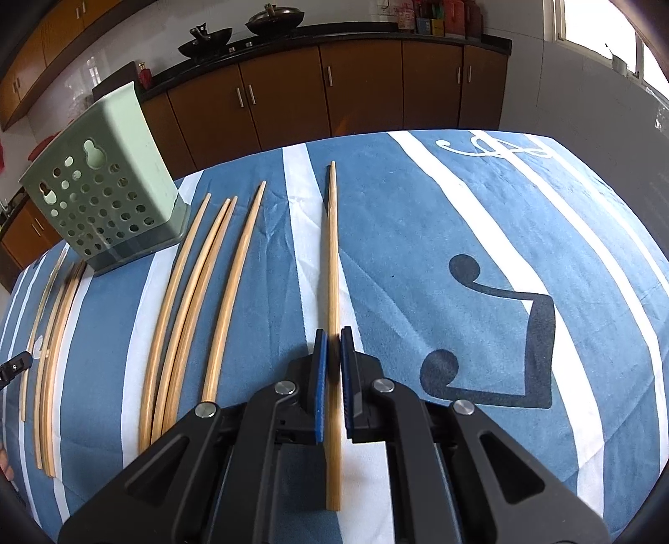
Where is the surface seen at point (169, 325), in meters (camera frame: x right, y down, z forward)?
(-0.108, 0.035, 0.143)

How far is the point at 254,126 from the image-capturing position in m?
1.09

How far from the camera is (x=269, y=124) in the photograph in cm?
110.5

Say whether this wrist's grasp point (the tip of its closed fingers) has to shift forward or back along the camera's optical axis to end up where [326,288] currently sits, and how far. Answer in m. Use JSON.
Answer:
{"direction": "forward", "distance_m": 0.020}

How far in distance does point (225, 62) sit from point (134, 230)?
1.14 metres

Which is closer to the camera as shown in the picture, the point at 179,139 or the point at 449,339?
the point at 449,339

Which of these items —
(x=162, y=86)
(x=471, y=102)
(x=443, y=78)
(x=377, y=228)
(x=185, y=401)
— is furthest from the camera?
(x=471, y=102)

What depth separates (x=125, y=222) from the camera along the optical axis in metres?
0.16

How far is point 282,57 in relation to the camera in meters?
0.84

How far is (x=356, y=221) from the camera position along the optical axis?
0.18 metres

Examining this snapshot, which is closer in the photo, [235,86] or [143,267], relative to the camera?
[143,267]

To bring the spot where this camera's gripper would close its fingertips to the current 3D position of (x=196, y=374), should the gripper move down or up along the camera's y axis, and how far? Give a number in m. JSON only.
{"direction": "down", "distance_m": 0.021}

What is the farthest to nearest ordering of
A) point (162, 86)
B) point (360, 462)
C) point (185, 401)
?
point (162, 86), point (185, 401), point (360, 462)

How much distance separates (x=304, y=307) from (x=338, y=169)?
149 millimetres

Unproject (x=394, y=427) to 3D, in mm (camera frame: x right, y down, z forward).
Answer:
(16, 40, 57)

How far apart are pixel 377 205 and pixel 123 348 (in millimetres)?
221

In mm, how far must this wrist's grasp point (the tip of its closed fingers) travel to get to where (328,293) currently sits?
30

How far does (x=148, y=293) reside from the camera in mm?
162

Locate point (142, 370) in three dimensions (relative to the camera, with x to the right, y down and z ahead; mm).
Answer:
(-123, 63, 123)

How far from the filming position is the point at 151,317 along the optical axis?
14.8 cm

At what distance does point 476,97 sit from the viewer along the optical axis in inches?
43.09

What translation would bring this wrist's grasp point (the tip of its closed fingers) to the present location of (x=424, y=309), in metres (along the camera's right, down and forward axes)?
(0.048, -0.016, 0.005)

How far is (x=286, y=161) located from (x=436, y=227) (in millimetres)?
170

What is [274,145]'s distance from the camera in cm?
119.9

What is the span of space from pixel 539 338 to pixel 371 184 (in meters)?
0.18

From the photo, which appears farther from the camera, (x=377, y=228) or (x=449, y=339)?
(x=377, y=228)

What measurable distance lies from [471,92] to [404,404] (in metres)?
1.66
